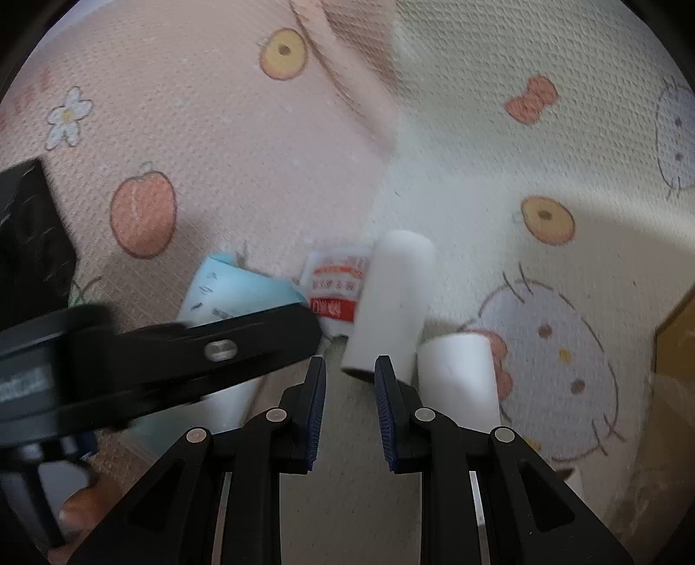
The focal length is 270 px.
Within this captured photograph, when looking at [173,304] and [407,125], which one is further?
[407,125]

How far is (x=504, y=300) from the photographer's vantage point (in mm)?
159

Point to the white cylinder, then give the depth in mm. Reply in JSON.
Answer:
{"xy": [391, 299], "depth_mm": 164}

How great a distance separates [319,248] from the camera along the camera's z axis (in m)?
0.236

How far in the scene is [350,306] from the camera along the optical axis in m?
0.186

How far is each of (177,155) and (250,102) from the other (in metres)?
0.083

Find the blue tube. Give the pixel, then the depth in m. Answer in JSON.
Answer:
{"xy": [230, 296], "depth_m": 0.167}

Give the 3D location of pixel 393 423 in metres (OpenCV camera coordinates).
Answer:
(0.015, 0.043, 0.080)

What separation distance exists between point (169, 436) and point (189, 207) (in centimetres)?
17.2

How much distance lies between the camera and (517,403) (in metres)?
0.123

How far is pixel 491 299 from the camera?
0.163m

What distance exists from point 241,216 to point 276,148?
2.77 inches

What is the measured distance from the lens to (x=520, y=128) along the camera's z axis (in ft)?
0.621

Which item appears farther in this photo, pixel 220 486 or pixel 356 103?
pixel 356 103

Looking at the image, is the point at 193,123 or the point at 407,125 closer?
the point at 193,123

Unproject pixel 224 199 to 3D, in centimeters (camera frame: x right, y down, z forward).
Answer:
(-10.1, -7.6, 19.1)

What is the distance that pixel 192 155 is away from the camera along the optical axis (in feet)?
0.548

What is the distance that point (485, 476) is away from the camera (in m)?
0.062

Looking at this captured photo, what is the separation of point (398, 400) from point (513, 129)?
274 mm
